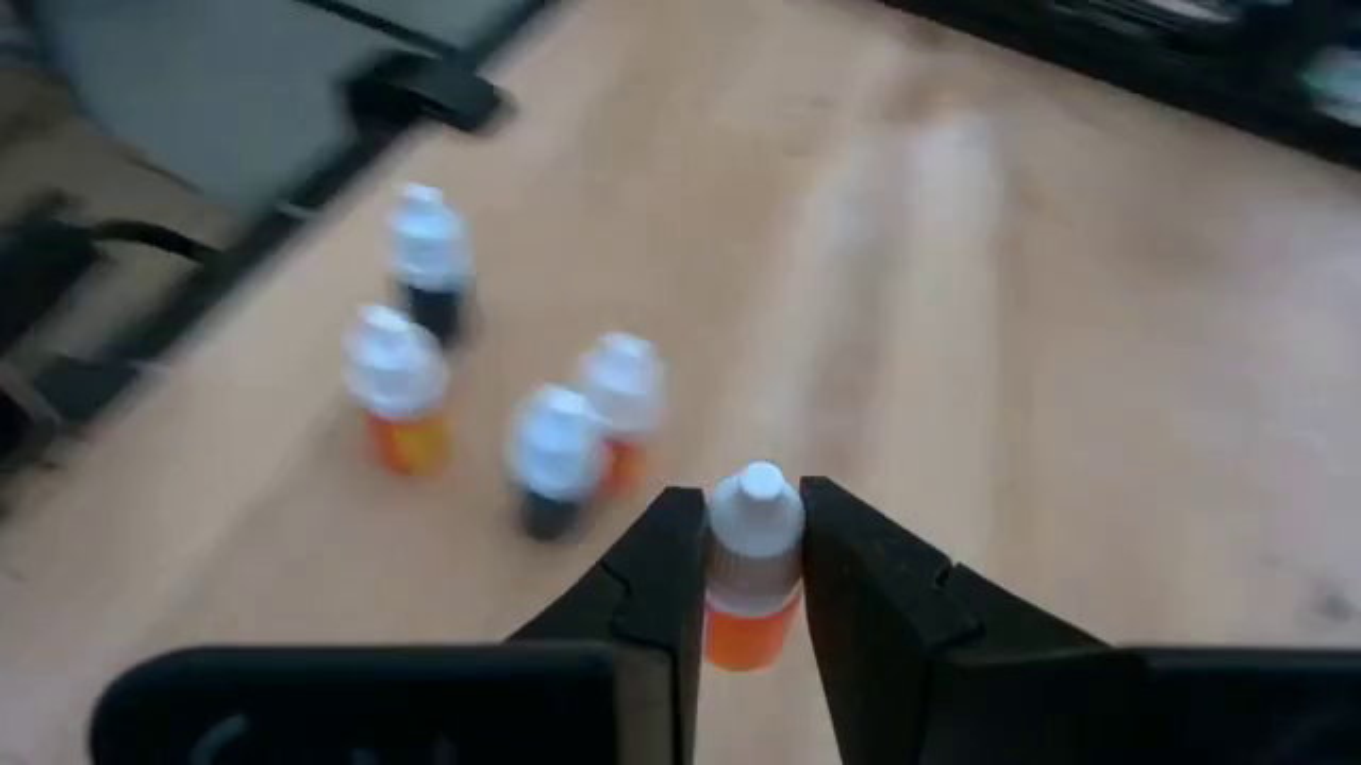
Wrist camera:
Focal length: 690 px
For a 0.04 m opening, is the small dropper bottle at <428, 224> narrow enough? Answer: yep
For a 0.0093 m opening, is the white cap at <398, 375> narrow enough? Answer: nope
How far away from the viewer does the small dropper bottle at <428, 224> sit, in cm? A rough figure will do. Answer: About 17 cm from the camera.
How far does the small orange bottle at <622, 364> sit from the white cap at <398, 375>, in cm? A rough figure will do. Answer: Just about 5 cm.
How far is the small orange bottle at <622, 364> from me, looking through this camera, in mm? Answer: That's 149 mm.
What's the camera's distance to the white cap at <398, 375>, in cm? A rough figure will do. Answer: Estimated at 15 cm.
